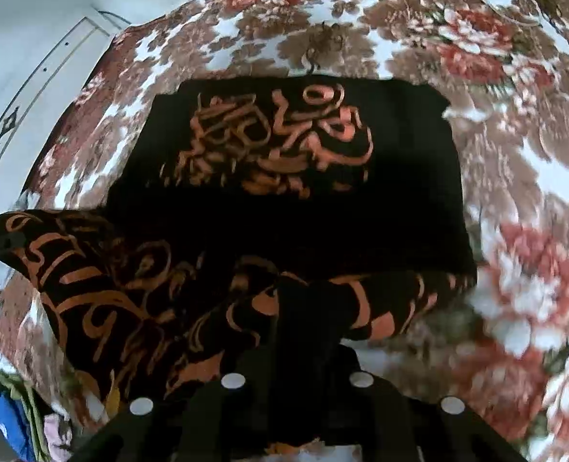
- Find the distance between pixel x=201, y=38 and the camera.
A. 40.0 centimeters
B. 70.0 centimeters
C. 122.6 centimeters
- B
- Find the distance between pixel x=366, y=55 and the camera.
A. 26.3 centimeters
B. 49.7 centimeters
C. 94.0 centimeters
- B
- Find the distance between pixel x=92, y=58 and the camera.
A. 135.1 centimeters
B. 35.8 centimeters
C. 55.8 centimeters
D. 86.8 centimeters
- D
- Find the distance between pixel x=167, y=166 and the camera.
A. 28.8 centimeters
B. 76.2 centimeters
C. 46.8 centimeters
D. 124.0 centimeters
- C
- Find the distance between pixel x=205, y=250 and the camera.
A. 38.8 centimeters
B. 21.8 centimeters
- A
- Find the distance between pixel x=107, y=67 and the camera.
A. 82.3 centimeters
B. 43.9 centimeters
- A
